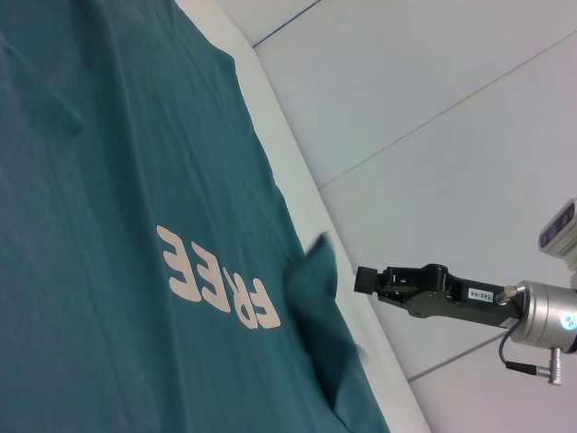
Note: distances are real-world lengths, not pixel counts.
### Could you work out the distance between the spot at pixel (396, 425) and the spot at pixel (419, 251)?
About 34.1 centimeters apart.

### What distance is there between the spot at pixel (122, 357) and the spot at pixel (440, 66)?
I'd say 90.8 centimeters.

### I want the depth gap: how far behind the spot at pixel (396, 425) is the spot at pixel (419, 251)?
27.0 centimeters, approximately.

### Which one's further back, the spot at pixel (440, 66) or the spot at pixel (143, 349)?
I think the spot at pixel (440, 66).

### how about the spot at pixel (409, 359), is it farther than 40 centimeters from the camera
yes

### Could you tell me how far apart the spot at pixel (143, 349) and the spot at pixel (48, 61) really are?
Roughly 19.6 centimeters in a straight line.

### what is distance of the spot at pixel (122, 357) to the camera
About 26.5 centimeters from the camera.

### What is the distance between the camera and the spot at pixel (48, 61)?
Around 35.6 centimeters.

